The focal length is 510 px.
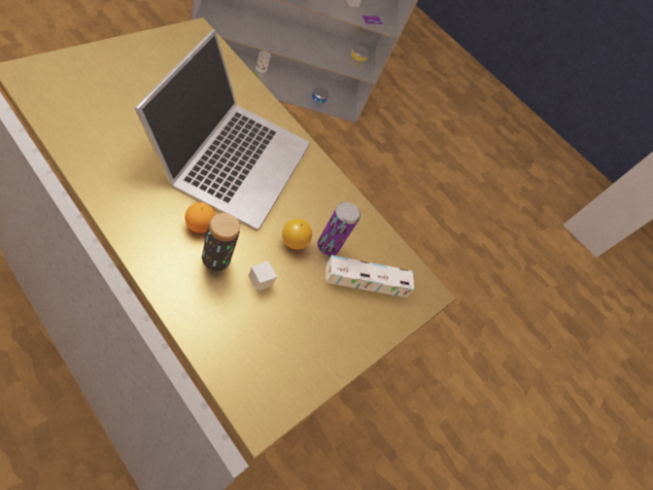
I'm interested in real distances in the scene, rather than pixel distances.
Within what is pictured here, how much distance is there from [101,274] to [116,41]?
2.918 ft

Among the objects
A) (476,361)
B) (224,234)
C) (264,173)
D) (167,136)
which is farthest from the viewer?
(476,361)

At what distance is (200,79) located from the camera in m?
1.108

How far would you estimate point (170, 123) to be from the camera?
1036mm

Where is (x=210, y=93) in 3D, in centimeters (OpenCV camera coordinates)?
(-26.5, -34.4, 115.1)

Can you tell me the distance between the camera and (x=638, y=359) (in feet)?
7.762

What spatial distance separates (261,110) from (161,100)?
347 mm

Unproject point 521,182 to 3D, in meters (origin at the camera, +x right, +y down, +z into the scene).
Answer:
(1.023, -0.331, 2.783)

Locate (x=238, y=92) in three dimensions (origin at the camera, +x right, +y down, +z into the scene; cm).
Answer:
(-22.7, -39.2, 130.9)

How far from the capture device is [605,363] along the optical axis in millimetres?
2293

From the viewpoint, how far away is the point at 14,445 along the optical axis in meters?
1.417

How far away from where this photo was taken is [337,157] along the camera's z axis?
2.458 meters

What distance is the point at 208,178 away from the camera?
1.117 meters

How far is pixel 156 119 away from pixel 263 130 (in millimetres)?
312

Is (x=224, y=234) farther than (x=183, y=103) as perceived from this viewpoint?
No

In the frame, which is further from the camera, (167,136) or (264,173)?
(264,173)

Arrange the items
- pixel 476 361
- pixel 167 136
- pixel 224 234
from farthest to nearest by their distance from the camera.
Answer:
pixel 476 361 → pixel 167 136 → pixel 224 234

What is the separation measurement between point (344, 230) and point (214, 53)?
0.505 meters

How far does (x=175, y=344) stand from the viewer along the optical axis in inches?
36.24

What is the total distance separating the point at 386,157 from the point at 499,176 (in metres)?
0.644

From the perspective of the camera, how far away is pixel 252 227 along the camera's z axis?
1.089m

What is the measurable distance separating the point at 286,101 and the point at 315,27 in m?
0.381
